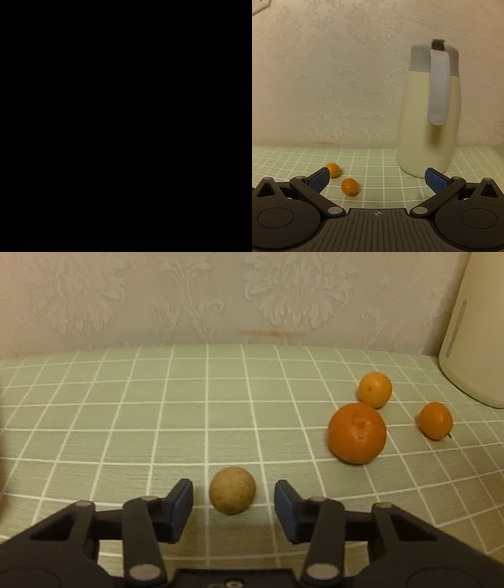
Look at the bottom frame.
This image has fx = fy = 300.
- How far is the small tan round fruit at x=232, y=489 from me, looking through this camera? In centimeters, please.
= 16.1
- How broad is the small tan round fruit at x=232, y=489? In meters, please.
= 0.026
